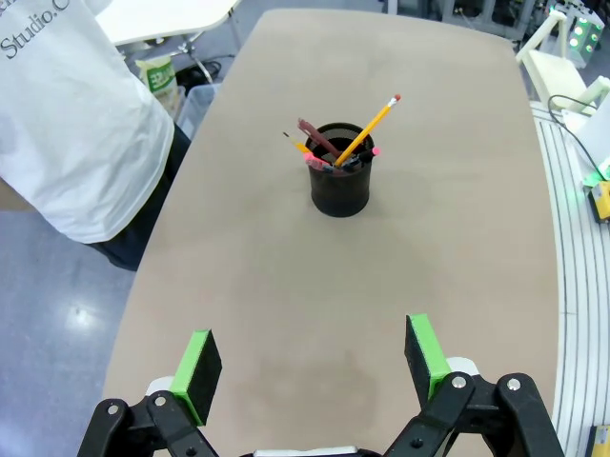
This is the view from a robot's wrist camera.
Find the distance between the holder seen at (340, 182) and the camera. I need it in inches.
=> About 15.6 inches from the camera.
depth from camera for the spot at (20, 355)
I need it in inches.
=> That's 53.9 inches.
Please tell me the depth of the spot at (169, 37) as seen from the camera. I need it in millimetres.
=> 2310 millimetres or so.
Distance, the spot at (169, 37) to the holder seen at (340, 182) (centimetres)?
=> roughly 270.7 centimetres
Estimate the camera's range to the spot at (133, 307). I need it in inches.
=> The camera is 17.4 inches from the spot at (133, 307).
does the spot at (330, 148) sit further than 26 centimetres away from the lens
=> Yep.
